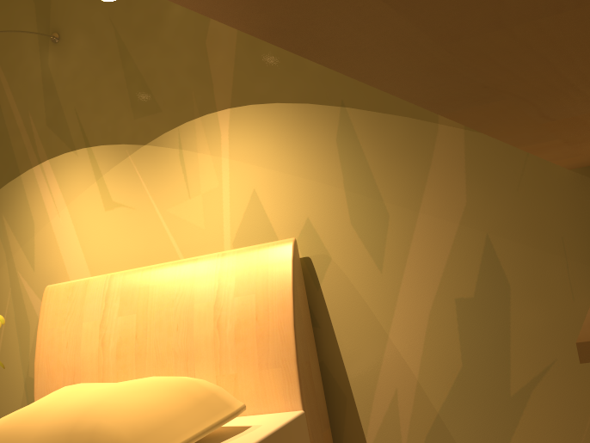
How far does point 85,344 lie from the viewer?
265 centimetres

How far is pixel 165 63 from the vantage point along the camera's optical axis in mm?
2671

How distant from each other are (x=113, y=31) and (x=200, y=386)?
1.36 meters

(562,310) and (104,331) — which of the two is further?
(104,331)

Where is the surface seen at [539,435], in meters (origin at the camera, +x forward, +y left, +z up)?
(2.19, -0.71, -0.62)

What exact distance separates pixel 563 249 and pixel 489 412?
1.74 ft

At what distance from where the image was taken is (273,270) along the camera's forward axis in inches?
94.8

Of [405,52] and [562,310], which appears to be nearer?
[405,52]

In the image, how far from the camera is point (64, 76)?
285 cm

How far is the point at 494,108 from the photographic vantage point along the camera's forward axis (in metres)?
0.73

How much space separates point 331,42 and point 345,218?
6.64 feet

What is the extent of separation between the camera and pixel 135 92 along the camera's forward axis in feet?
8.94

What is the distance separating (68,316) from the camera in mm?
2726

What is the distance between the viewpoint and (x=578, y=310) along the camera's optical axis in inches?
83.9

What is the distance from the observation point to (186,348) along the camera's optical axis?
8.08 ft

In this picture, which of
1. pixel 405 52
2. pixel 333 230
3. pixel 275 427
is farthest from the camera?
pixel 333 230

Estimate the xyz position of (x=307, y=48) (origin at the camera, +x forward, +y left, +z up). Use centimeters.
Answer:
(40, -1, 9)

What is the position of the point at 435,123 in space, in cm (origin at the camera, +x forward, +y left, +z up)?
(228, -43, 30)

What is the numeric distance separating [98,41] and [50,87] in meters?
0.27

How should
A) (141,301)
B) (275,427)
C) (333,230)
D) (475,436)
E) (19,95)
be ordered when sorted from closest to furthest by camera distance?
1. (275,427)
2. (475,436)
3. (333,230)
4. (141,301)
5. (19,95)

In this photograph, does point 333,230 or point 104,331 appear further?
point 104,331

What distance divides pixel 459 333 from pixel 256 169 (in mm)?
845

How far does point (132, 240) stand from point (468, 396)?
128 cm
